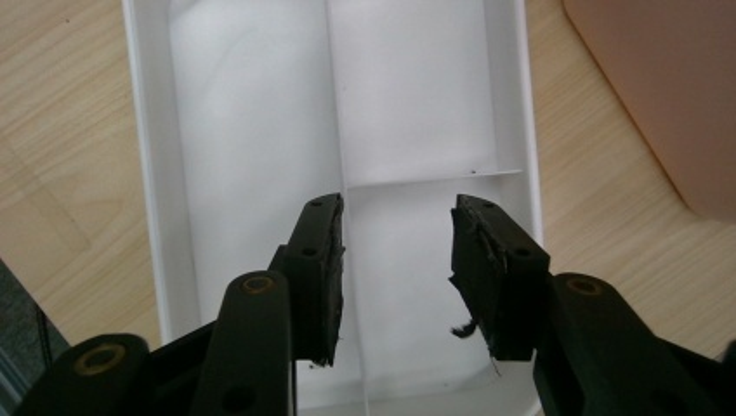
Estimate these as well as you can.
Would you say point x=401, y=354 lies more than 26 centimetres from where the camera is?

No.

For the log: distance between point x=344, y=259 and point x=297, y=151?

6 centimetres.

how far away is point x=426, y=363 from the camera in this shot

18 centimetres.

How far off is point x=33, y=144 from whoever took this picture?

17 centimetres.

How far would I have to move to get from point x=106, y=203 to point x=398, y=45 in a straight line?

15 centimetres.

